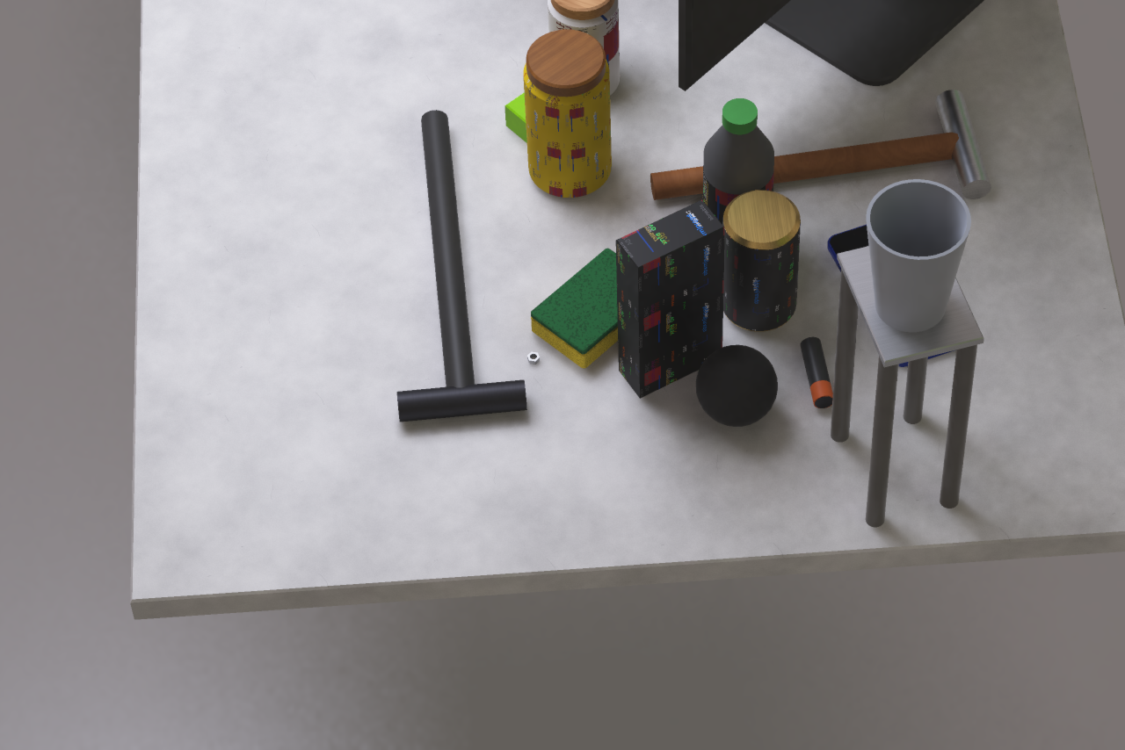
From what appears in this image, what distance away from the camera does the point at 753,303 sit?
2.831 m

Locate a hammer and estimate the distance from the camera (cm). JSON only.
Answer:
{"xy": [867, 157], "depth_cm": 295.4}

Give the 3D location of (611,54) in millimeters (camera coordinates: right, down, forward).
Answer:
(45, -293, 2988)

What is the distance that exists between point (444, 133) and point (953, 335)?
0.622 meters

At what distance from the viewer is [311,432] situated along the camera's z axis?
9.234 ft

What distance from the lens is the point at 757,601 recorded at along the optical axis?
12.319ft

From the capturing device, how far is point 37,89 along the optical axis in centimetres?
426.2

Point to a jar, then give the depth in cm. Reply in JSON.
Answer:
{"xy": [568, 113], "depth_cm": 286.6}

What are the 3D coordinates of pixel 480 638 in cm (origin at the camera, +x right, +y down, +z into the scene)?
(-9.4, 30.1, 373.5)

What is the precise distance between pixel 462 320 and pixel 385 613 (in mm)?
967

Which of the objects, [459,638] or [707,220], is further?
[459,638]

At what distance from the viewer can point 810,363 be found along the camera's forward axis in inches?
111.16

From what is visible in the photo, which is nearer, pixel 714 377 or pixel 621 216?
pixel 714 377

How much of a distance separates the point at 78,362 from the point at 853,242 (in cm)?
137.5

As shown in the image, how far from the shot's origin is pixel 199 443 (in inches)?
110.67

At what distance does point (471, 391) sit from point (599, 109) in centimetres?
28.3

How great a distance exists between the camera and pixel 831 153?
2955 mm

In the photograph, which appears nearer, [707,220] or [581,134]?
[707,220]

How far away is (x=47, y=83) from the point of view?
4.267m
